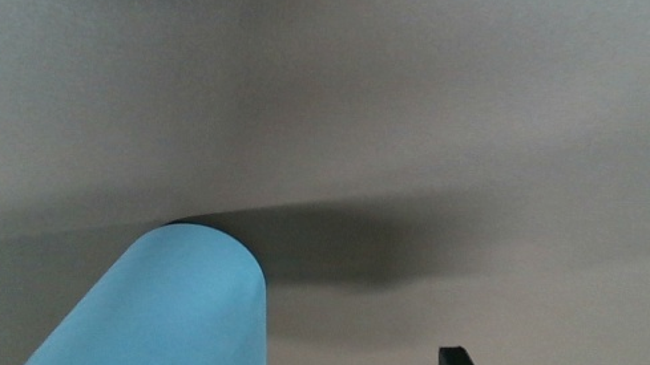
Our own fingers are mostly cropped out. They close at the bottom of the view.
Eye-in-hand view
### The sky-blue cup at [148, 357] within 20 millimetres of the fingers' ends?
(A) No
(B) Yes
A

